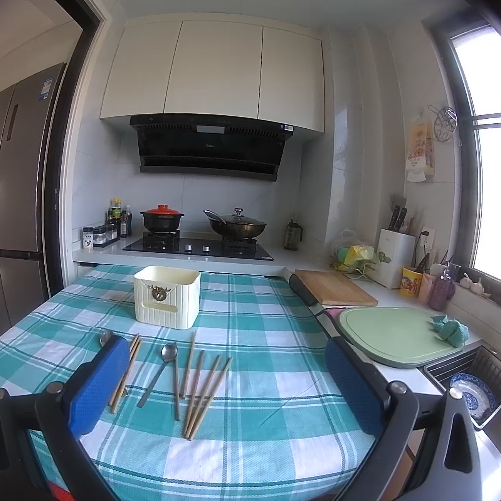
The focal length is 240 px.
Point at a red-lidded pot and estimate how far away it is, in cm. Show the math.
Position in the image: (163, 220)
Edge pixels: (143, 218), (180, 218)
Size in pixels = 180 - 143 = 37 px
Physical size: about 20.8 cm
Depth = focal length * physical size / size in pixels = 240 * 20.8 / 37 = 134.9 cm
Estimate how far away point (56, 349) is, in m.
0.418
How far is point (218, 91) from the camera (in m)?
1.018
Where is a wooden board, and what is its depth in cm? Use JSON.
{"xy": [332, 289], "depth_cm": 75.1}
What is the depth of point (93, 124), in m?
0.967
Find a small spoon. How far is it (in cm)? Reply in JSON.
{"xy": [169, 350], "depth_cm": 47.8}
